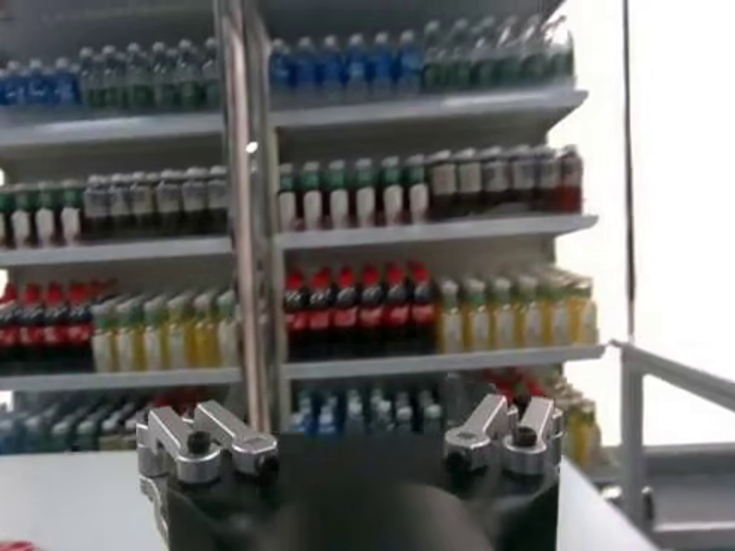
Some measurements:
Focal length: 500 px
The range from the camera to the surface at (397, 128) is 1.52 m.
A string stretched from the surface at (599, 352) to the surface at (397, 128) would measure 0.86 m.
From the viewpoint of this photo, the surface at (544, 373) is 1.59 m away.
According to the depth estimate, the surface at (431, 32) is 1.40 m from the camera.
